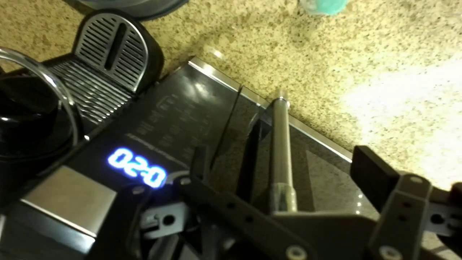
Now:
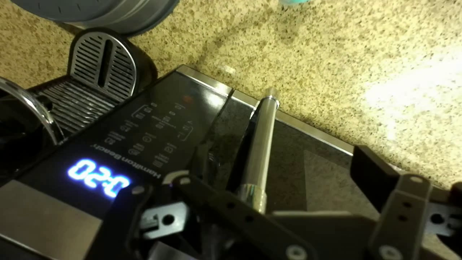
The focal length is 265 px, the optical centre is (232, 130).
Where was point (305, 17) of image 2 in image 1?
[318, 24]
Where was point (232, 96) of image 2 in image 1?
[241, 93]
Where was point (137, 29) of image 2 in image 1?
[149, 14]
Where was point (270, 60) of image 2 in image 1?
[279, 61]
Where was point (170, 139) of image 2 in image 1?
[194, 133]
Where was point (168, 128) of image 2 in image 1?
[191, 121]
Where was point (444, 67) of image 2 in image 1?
[434, 85]
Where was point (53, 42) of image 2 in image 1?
[54, 16]
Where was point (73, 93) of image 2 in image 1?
[77, 73]
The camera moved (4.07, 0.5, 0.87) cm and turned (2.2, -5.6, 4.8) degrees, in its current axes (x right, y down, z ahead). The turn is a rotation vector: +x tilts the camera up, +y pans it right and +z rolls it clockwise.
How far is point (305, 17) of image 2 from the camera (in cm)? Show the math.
Match in image 1: (318, 24)
Lens distortion: small
With the camera's turn undone = (318, 24) rotated by (-2.2, 5.6, -4.8) degrees = (337, 24)
Parallax in x = 337 - 305 = 32 px
Pixels from centre = 337 - 232 = 105 px
Depth = (focal length · move right - pixels from centre · move ahead) / parallax = (265 · 4.07 - 105 · 0.87) / 32 = (1078.55 - 91.35) / 32 = 987.2 / 32 = 30.9 cm
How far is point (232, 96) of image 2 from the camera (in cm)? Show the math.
Match in image 1: (241, 93)
Lens distortion: small
With the camera's turn undone = (241, 93) rotated by (-2.2, 5.6, -4.8) degrees = (264, 101)
Parallax in x = 264 - 232 = 32 px
Pixels from centre = 264 - 232 = 32 px
Depth = (focal length · move right - pixels from centre · move ahead) / parallax = (265 · 4.07 - 32 · 0.87) / 32 = (1078.55 - 27.84) / 32 = 1050.71 / 32 = 32.8 cm
